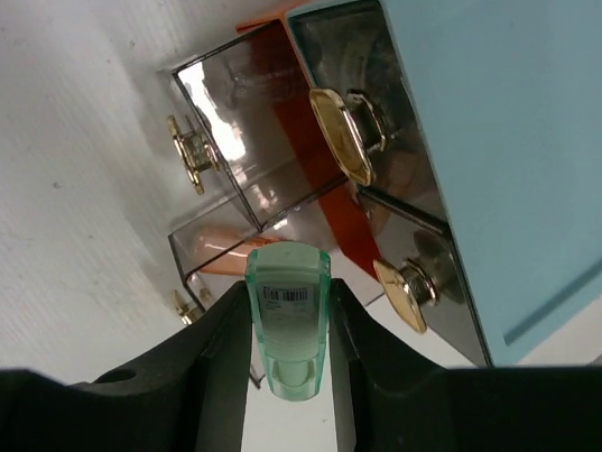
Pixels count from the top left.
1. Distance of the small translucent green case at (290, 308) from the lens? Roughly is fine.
about 5 in
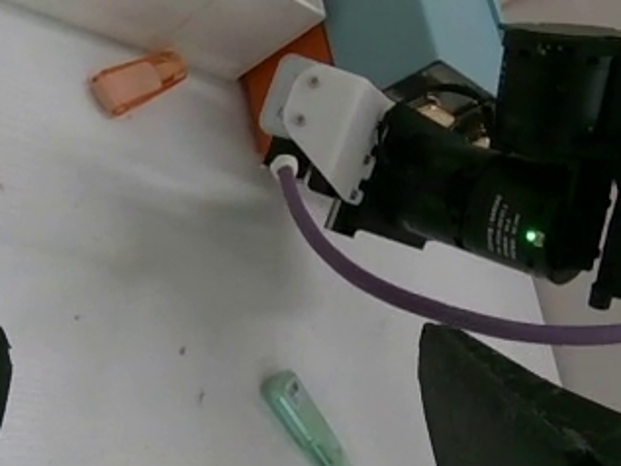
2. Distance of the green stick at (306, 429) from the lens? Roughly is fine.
about 18 in
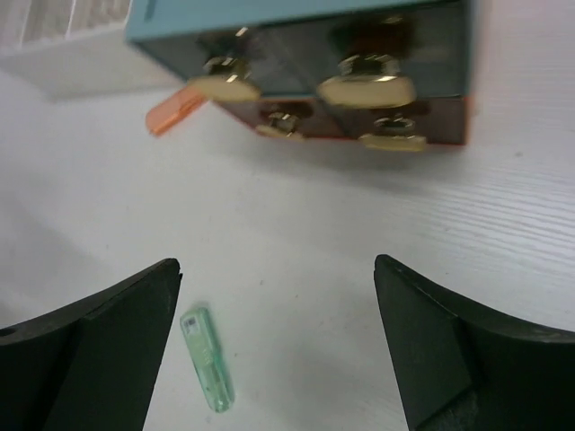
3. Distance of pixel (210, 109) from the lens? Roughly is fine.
about 13 in
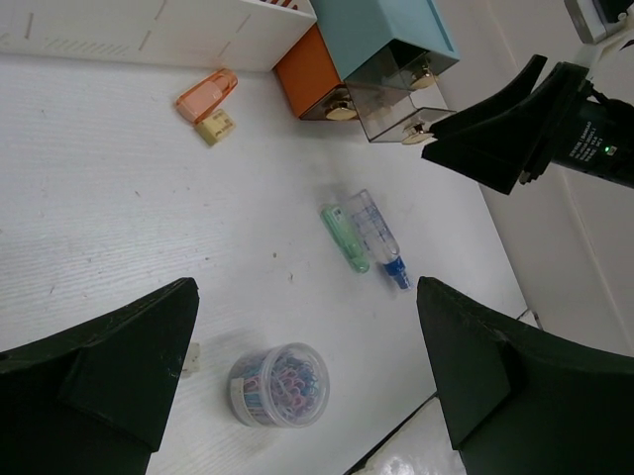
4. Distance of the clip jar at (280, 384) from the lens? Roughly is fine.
about 11 in
